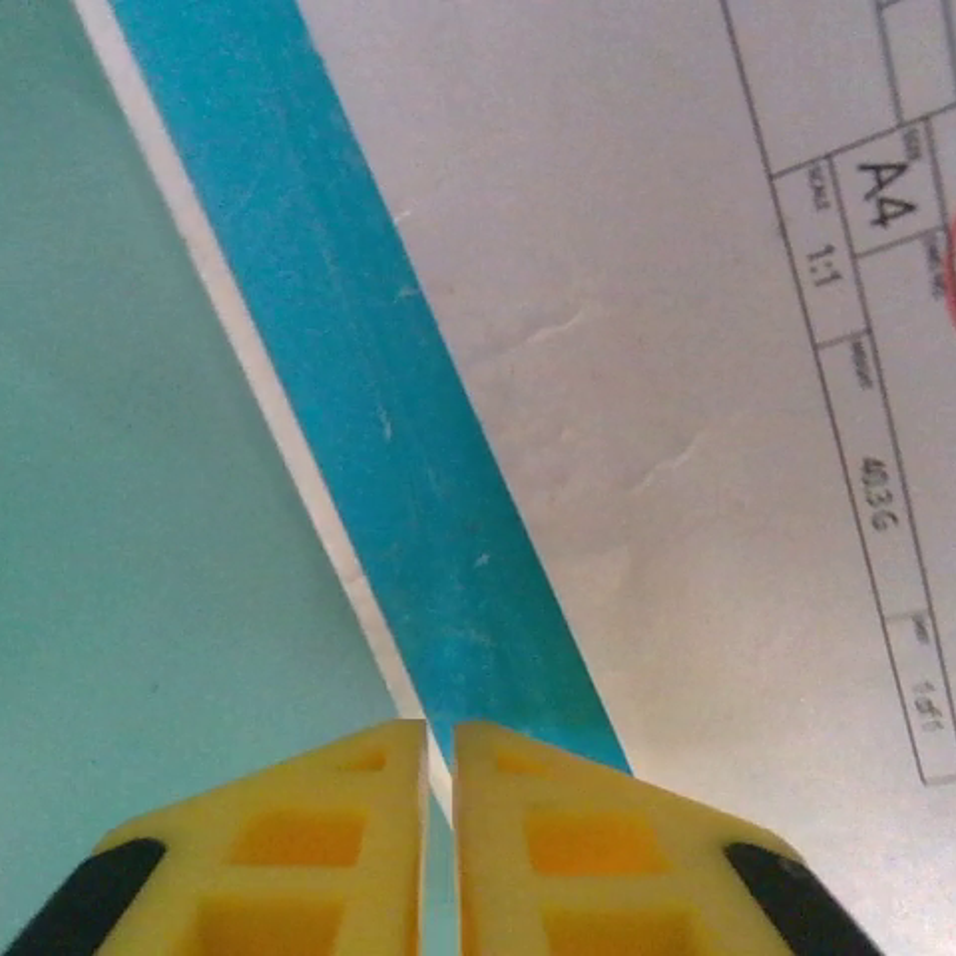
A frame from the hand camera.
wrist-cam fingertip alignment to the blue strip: 2.1 centimeters to the left, 7.4 centimeters up.
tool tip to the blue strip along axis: 1.8 centimeters.
